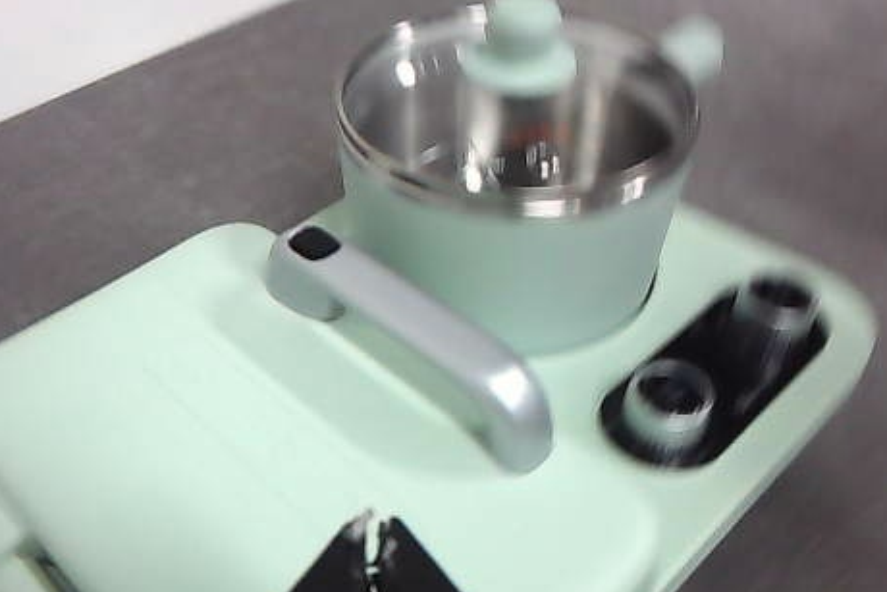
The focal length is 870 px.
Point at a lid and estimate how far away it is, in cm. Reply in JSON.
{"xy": [510, 107], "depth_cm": 37.3}
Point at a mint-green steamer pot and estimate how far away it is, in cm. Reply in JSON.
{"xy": [548, 261], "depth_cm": 35.1}
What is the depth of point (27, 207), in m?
0.585
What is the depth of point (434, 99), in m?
0.431
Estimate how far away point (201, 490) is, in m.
0.316
